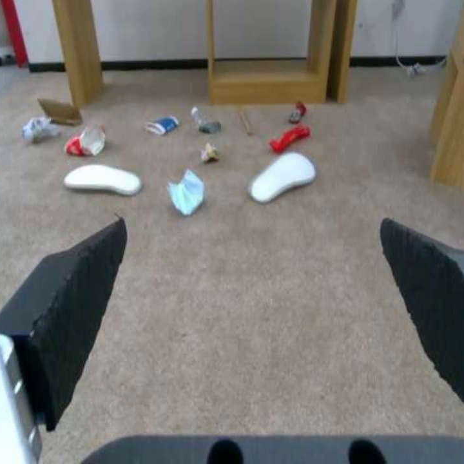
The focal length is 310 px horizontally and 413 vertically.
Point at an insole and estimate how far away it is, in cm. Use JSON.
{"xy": [92, 176], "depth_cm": 100.2}
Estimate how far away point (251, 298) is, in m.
0.678
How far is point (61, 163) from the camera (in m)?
1.146
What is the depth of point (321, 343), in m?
0.597
